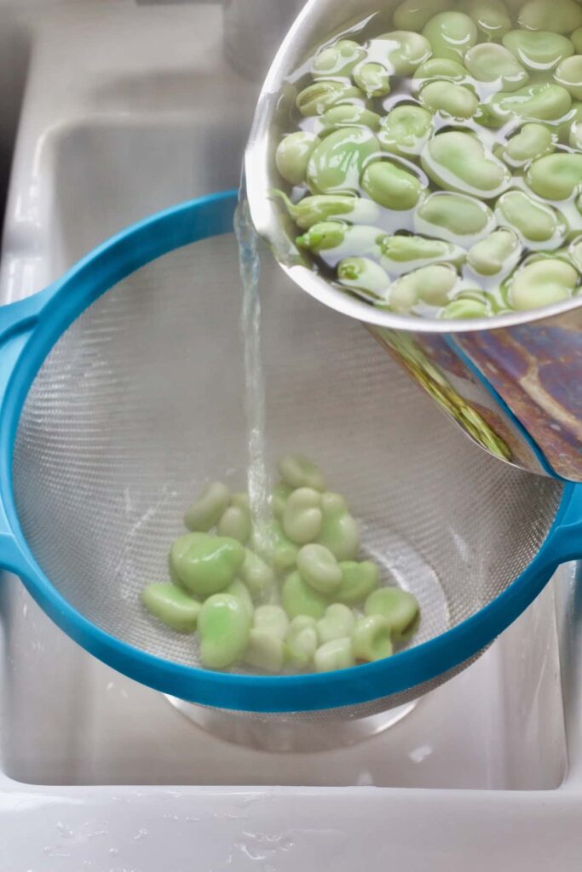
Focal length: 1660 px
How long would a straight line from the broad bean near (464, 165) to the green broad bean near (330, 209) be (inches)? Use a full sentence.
Going straight from the broad bean near (464, 165) to the green broad bean near (330, 209) covers 1.5 inches.
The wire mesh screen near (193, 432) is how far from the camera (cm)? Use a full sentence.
The camera is separated from the wire mesh screen near (193, 432) by 63.7 centimeters.
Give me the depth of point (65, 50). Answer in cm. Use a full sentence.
Relative to the camera, point (65, 50) sits at a depth of 67.9 centimeters.
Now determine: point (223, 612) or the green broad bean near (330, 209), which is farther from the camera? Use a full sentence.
Between the green broad bean near (330, 209) and point (223, 612), the one that lies farther from the camera is point (223, 612).
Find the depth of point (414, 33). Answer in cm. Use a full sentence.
Point (414, 33) appears at a camera distance of 47.1 centimeters.
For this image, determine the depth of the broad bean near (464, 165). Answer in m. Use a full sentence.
The range from the camera to the broad bean near (464, 165) is 0.440 meters.
